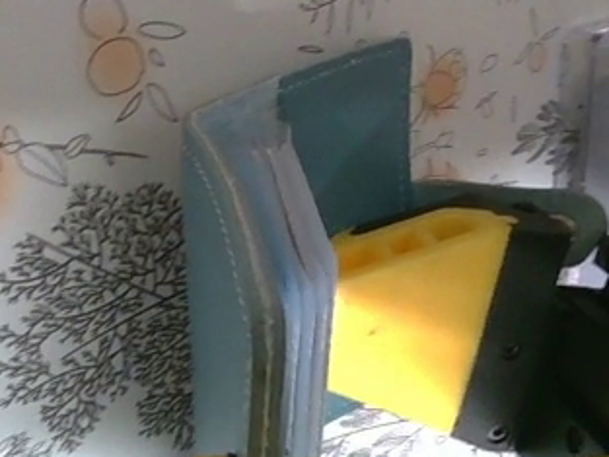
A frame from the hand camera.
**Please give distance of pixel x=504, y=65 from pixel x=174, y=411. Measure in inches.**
roughly 5.7 in

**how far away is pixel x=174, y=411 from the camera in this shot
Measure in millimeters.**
Roughly 181 mm.

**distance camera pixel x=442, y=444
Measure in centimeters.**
The camera is 26.7 cm from pixel x=442, y=444.

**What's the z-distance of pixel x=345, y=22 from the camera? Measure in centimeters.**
Looks like 18.7 cm.

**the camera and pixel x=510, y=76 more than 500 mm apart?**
no

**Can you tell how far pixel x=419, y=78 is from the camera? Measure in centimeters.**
About 21.2 cm from the camera.

